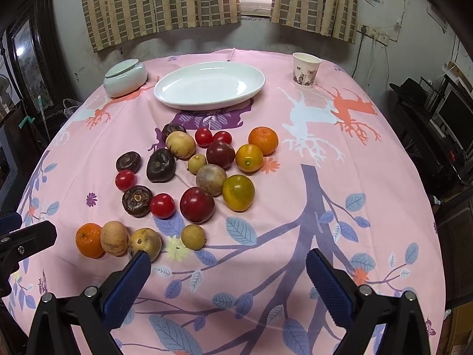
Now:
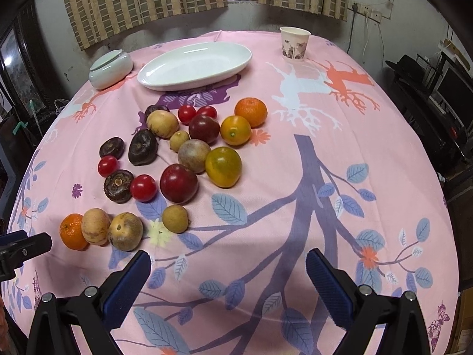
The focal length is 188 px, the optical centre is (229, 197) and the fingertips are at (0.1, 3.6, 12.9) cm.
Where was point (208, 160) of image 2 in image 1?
[225, 187]
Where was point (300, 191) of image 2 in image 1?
[303, 217]
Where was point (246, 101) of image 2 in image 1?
[260, 131]
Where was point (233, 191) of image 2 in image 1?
[246, 216]
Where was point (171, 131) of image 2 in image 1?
[189, 153]
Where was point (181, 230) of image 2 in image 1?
[198, 248]
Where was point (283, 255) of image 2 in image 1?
[286, 273]
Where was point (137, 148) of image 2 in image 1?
[156, 167]
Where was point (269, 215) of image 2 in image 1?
[275, 238]
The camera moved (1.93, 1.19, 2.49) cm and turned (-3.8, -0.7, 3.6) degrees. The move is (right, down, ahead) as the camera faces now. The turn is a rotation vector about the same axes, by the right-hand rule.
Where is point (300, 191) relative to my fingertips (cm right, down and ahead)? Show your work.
In image 1: (303, 217)
Lens distortion: small
With the camera's turn undone = (303, 217) rotated by (3.8, 0.7, -3.6) degrees = (306, 200)
Parallax in y = 200 - 191 = 9 px, too small to triangulate
Estimated depth ≈ 19.9 cm
Right of the camera ≈ 8.0 cm
Down from the camera ≈ -0.8 cm
From the fingertips = (right, down, depth) - fingertips = (8.0, -0.8, 19.9) - (0.1, 3.6, 12.9) = (7.9, -4.4, 7.0) cm
Is that point where the fingertips would close? no
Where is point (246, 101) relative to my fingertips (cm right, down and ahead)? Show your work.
In image 1: (260, 131)
Lens distortion: too large to triangulate
Estimated depth ≈ 23.1 cm
Right of the camera ≈ 2.3 cm
Down from the camera ≈ -13.1 cm
From the fingertips = (right, down, depth) - fingertips = (2.3, -13.1, 23.1) - (0.1, 3.6, 12.9) = (2.2, -16.7, 10.2) cm
Is that point where the fingertips would close? no
